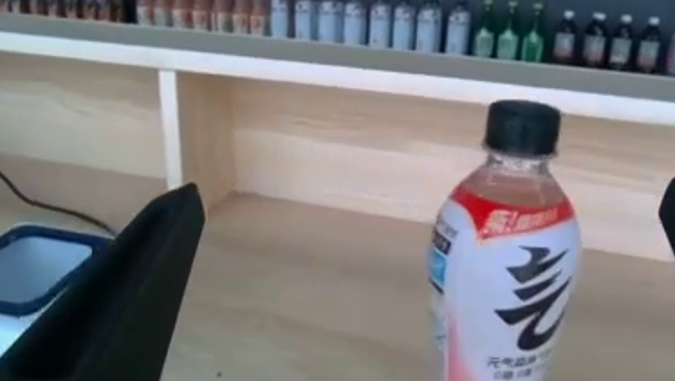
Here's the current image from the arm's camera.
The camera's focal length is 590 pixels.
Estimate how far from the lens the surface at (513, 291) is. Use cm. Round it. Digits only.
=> 22
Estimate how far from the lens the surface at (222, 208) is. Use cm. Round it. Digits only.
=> 59
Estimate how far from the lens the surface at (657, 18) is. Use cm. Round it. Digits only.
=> 179
